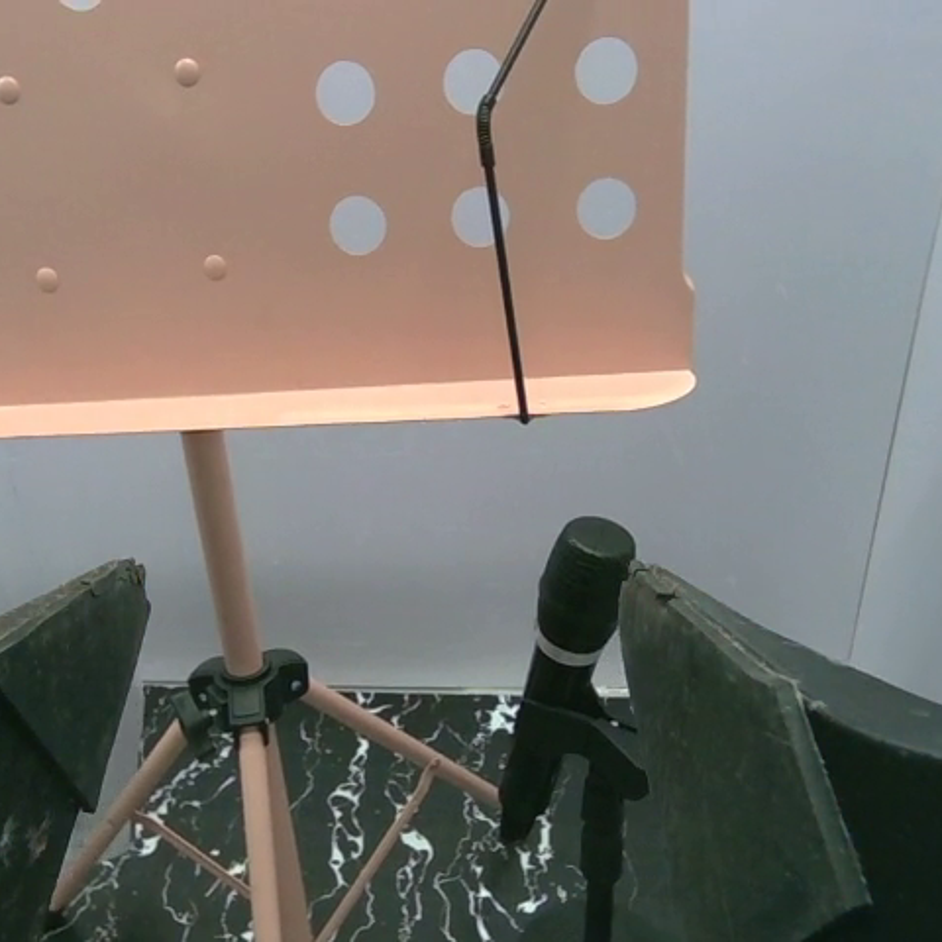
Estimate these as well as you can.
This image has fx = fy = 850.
Q1. In this photo, which way must the black clamp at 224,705 travel vertically to reach the music stand at 108,216: up or down?
A1. up

Q2. Is 30cm forward too short, in the sense that the gripper's fingertips would stop short of the music stand at 108,216? Write 1 for yes and 0 for no.
A2. 0

Q3. Right or left — which way should the gripper go to line up with the music stand at 108,216?
A3. left

